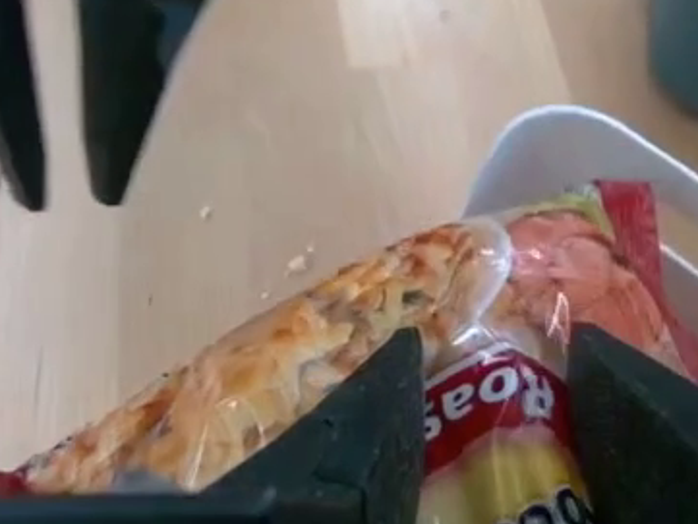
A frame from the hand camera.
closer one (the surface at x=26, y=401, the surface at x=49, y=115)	The surface at x=26, y=401.
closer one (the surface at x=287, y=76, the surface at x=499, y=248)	The surface at x=499, y=248.
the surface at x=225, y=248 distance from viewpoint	23.1 centimeters.
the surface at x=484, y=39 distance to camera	25.2 centimeters.
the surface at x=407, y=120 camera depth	24.3 centimeters.
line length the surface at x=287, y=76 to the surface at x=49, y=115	9.2 centimeters.
